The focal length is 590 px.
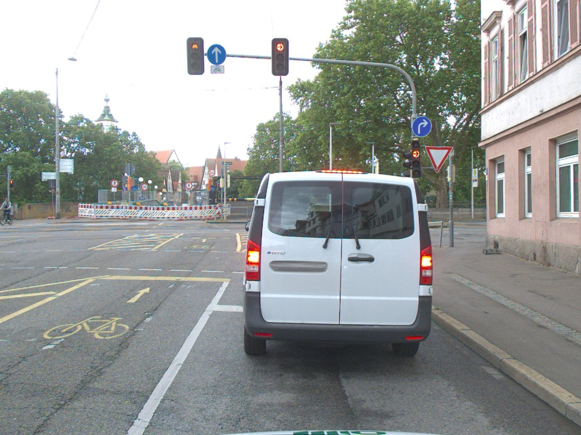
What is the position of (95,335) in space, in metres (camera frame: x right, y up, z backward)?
(-2.32, -1.33, -7.07)

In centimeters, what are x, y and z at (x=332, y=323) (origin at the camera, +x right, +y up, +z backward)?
(39, -94, -543)

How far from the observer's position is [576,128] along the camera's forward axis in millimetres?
12401

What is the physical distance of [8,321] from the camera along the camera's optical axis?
25.5 ft

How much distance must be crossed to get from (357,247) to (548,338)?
2973 millimetres

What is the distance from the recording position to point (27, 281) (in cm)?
1124

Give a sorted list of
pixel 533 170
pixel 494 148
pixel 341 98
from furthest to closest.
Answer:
pixel 341 98 → pixel 494 148 → pixel 533 170

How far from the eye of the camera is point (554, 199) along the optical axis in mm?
13870

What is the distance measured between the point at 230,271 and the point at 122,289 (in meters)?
3.32

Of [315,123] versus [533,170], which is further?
[315,123]

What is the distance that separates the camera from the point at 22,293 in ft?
32.9

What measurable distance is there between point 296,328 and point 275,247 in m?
0.73

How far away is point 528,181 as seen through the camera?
16.0 m

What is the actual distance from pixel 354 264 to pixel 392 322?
2.06 ft

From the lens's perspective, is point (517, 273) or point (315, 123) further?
point (315, 123)

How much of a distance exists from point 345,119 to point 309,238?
124 feet

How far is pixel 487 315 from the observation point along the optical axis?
26.6 ft

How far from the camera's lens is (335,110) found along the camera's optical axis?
145 ft

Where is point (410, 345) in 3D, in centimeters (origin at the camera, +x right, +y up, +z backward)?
(112, -114, -545)

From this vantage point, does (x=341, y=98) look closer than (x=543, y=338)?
No

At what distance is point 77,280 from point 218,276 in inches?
110

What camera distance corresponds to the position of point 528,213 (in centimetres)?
1598

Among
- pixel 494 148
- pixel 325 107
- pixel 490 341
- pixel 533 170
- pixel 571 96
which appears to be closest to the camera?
pixel 490 341
